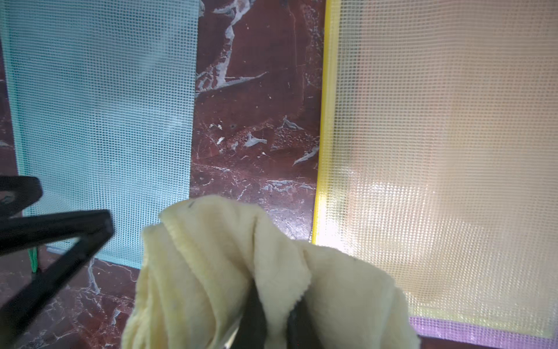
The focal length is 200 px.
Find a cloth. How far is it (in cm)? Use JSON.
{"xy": [211, 256], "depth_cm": 7.7}
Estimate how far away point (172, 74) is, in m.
0.218
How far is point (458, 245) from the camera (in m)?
0.206
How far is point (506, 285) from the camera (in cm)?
20.7
